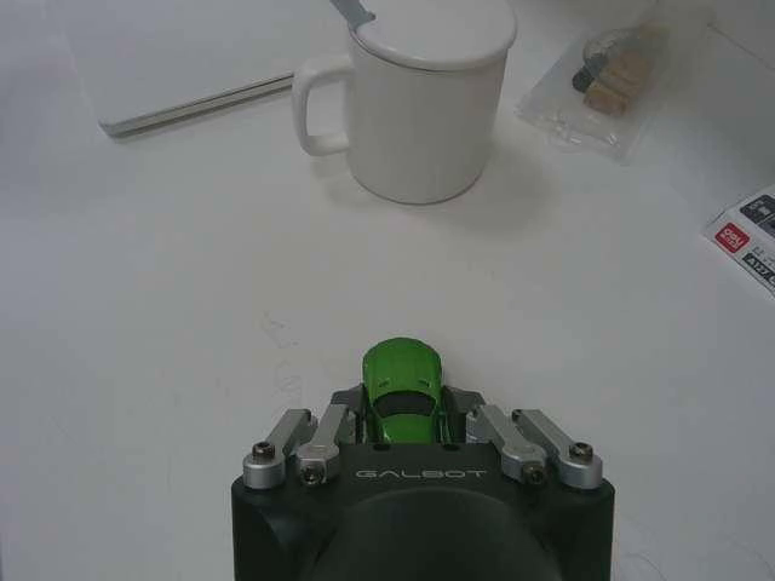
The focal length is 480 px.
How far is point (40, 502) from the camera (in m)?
0.202
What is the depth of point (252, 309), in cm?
25.2
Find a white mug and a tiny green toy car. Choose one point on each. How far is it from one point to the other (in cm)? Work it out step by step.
White mug: pixel (415, 136), depth ≈ 25.0 cm
Tiny green toy car: pixel (402, 368), depth ≈ 22.0 cm
Offset across the image ≈ 11.8 cm
Depth offset = 25.0 - 22.0 = 3.0 cm
Distance = √(offset across the image² + depth offset²) = √(11.8² + 3.0²) = 12.2 cm
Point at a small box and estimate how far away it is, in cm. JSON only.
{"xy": [744, 230], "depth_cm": 26.7}
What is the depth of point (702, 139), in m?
0.332
